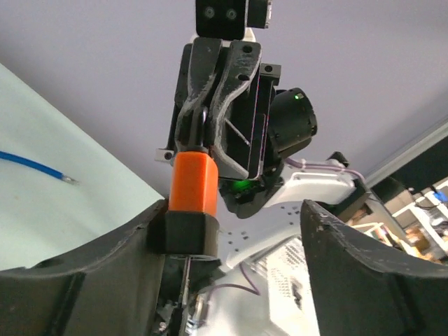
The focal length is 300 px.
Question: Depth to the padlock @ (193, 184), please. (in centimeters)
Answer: 12.1

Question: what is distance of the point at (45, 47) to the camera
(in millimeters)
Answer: 727

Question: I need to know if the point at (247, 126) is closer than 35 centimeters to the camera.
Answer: Yes

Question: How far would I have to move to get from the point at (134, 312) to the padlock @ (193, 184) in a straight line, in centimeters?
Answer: 5.0

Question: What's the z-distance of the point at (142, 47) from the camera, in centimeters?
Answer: 70.9

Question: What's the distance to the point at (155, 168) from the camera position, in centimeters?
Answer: 84.3

